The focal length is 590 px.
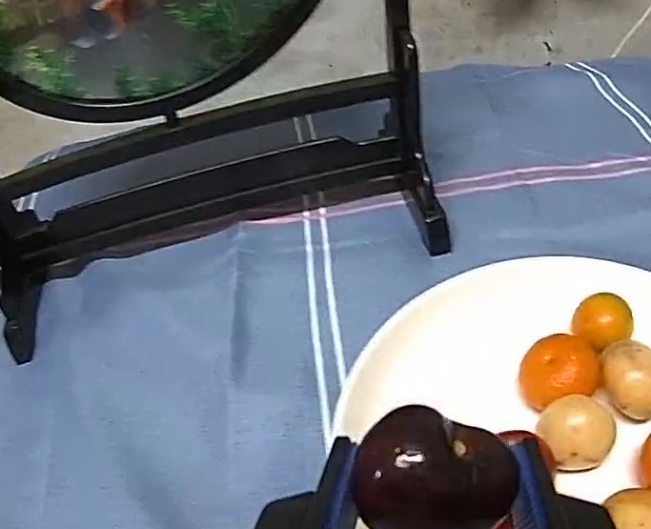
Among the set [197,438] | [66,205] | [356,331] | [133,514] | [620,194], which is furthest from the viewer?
[66,205]

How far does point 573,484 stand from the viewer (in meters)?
0.265

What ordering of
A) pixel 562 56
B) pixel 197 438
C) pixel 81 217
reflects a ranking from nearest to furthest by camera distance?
pixel 197 438, pixel 81 217, pixel 562 56

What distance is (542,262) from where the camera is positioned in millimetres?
350

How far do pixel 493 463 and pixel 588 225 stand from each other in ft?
1.136

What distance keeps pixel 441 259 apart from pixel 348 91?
0.139m

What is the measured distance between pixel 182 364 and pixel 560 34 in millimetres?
996

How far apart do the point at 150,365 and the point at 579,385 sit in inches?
10.68

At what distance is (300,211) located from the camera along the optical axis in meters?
0.484

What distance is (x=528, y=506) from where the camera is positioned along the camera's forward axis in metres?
0.092

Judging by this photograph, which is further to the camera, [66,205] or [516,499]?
[66,205]

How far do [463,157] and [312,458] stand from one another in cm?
29.6

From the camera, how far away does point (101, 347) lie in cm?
40.4

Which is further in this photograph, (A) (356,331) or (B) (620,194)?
(B) (620,194)

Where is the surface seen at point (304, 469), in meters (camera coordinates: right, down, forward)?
(-0.014, 0.111, 0.307)

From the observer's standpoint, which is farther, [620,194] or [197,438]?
[620,194]

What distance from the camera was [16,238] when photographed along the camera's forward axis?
441 millimetres

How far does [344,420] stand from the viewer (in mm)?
291

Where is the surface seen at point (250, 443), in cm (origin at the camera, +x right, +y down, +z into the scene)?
(-4.6, 10.2, 32.5)

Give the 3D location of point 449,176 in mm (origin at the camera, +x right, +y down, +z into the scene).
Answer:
(101, -73, 475)

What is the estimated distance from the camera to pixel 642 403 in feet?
0.878

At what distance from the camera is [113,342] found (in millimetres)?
404

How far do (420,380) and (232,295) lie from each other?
0.159 meters
